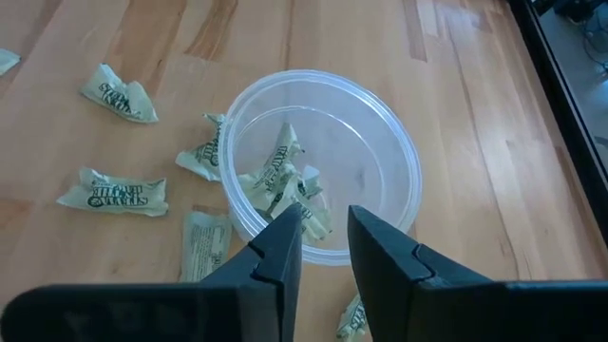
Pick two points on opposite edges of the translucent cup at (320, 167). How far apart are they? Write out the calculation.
Real size ~ 10.4 cm
Edges: (220, 134), (419, 201)
Apparent size = sqrt((419 - 220)**2 + (201 - 134)**2) = 210 px
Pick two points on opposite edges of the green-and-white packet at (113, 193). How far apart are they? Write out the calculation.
Real size ~ 2.2 cm
Edges: (111, 212), (116, 177)
Apparent size = sqrt((116 - 111)**2 + (212 - 177)**2) = 35 px
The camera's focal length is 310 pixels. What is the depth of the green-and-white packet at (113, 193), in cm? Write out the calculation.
Depth = focal length * real size / apparent size = 310 * 2.2 / 35 = 19.5 cm
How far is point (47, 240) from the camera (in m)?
0.174
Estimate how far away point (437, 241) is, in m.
0.254
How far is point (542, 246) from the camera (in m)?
0.287
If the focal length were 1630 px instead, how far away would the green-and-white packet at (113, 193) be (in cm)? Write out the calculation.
Depth = focal length * real size / apparent size = 1630 * 2.2 / 35 = 102.5 cm
